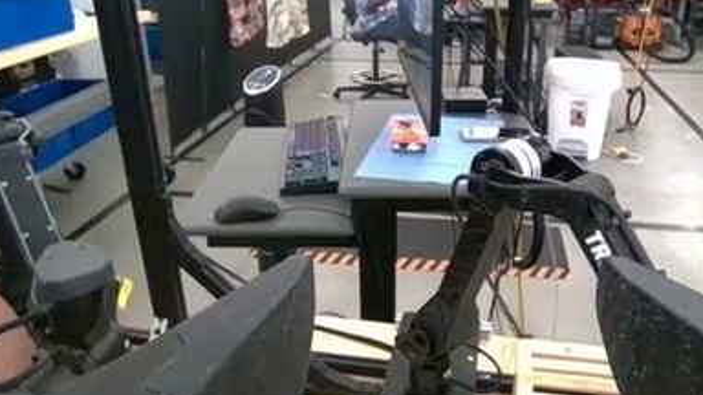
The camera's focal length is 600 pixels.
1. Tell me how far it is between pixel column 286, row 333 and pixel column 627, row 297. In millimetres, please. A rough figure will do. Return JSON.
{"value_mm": 54}
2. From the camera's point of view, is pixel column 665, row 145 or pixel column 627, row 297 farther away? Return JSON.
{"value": "pixel column 665, row 145"}
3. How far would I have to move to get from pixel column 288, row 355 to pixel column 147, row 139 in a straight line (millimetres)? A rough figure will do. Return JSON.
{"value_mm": 693}
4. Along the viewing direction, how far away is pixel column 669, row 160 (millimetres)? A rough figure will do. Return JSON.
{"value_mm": 3938}
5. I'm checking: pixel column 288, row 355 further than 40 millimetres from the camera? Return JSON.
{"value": true}
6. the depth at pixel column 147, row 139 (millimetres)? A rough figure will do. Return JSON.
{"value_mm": 734}
